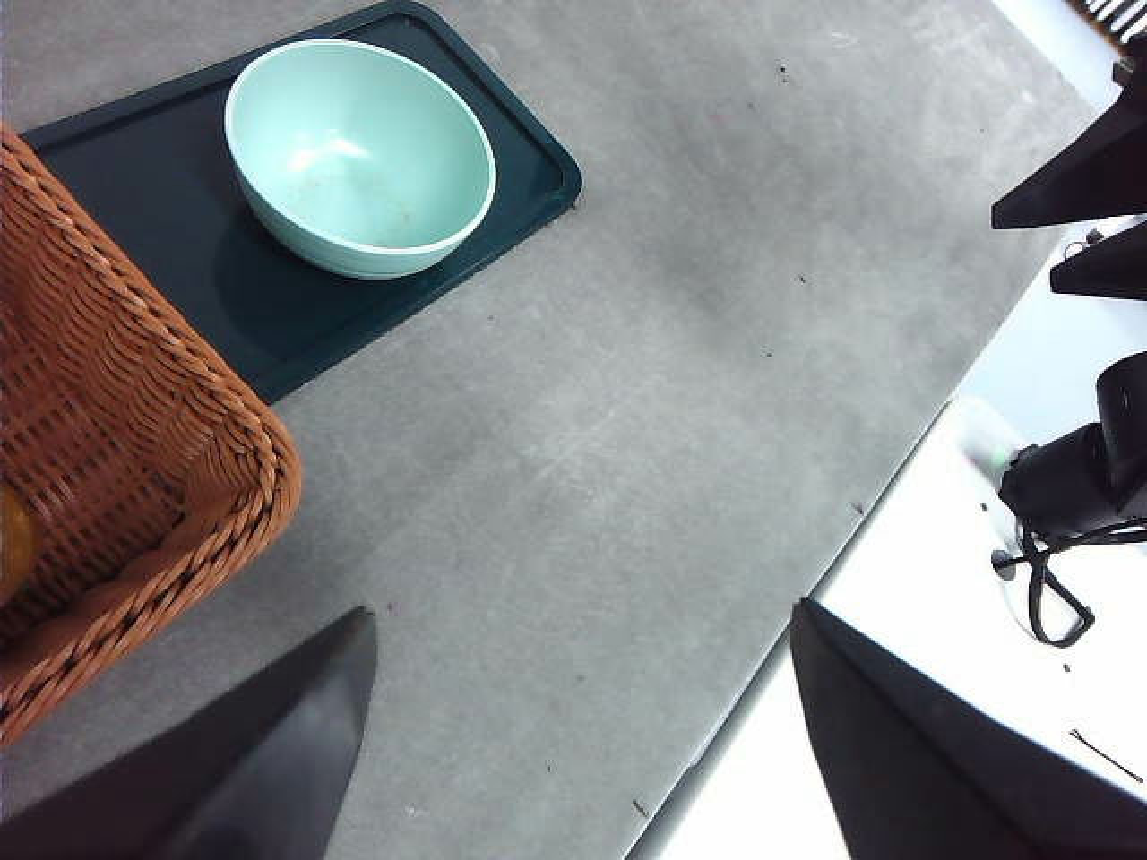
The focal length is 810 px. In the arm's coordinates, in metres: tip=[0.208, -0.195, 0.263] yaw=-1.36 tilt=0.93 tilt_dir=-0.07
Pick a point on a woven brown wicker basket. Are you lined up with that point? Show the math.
Woven brown wicker basket: pixel (126, 466)
Where the gripper would land if it went straight down: (382, 795)
Gap right in the image ≈ -0.117 m
Gap up in the image ≈ 0.114 m
Image right, in the arm's axes = (cos(yaw), sin(yaw)) = (cos(-1.36), sin(-1.36)) = (0.209, -0.978)
Image up, in the arm's axes = (-sin(yaw), cos(yaw)) = (0.978, 0.209)
Move = gap right × image right + gap up × image up = -0.117 × (0.209, -0.978) + 0.114 × (0.978, 0.209) = (0.087, 0.138) m
New position = tip + move = (0.208, -0.195) + (0.087, 0.138) = (0.295, -0.057) m
Length of the move = √(0.087² + 0.138²) = 0.163 m
Lined up (within 0.02 m)? 0.163 ≥ 0.02, so no
